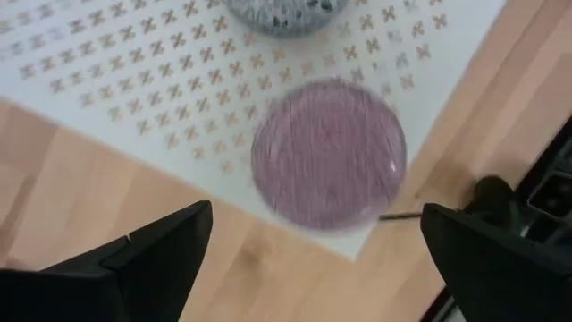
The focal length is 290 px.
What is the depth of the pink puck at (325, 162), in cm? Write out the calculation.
True size: about 6.3 cm
Endpoints: (295, 223), (363, 88)
Size in pixels = sqrt((363 - 295)^2 + (223 - 88)^2) = 151 px
Distance from the camera = focal length * true size / size in pixels = 290 * 6.3 / 151 = 12.1 cm
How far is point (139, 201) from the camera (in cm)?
32.4
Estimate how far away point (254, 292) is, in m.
0.347
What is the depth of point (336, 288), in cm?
34.6
